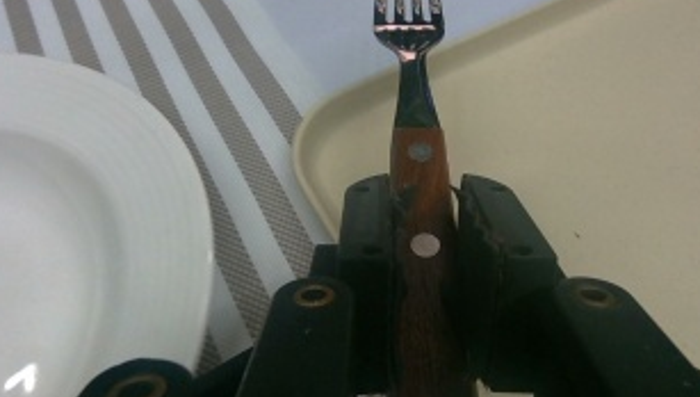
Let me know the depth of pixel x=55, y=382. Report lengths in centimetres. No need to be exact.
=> 16 centimetres
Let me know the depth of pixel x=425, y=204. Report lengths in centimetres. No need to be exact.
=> 11 centimetres
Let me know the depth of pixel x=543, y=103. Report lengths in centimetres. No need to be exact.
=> 21 centimetres
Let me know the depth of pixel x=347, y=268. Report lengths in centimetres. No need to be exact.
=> 8 centimetres
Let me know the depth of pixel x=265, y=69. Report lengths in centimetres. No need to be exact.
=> 24 centimetres
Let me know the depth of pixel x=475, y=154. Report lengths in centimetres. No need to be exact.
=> 20 centimetres
